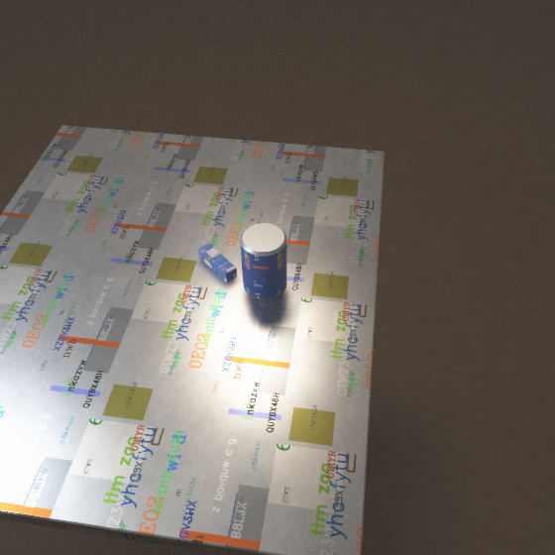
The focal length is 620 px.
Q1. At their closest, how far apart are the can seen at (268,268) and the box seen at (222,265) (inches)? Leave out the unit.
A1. 0.6

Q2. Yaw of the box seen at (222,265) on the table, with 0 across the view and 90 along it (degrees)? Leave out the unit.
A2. 50

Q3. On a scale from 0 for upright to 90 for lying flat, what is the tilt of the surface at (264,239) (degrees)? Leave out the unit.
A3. 90

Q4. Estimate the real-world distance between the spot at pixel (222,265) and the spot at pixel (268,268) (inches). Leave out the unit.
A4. 4.4

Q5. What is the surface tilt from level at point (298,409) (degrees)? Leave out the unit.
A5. 0

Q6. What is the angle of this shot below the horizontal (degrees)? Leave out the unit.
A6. 47

